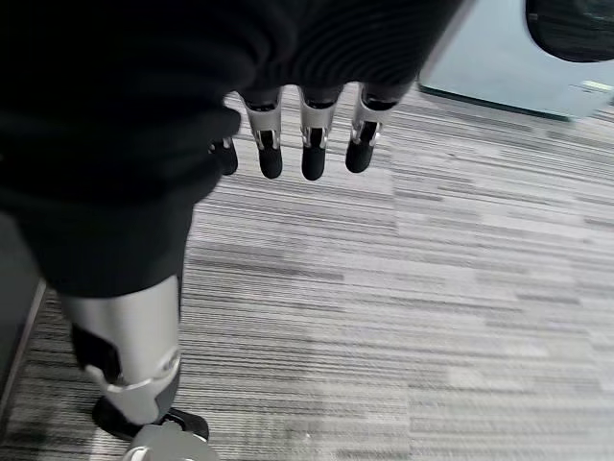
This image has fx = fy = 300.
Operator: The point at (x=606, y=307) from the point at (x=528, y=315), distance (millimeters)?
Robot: I get 222 millimeters.
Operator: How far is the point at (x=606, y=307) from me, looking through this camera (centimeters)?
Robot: It's 68.5 centimeters away.
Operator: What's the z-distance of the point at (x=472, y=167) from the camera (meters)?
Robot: Looks like 0.765 meters.
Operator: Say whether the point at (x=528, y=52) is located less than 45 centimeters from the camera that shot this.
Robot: No
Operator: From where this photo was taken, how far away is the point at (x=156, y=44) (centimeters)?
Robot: Its depth is about 4.3 centimeters.
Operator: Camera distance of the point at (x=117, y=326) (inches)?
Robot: Its depth is about 2.6 inches.
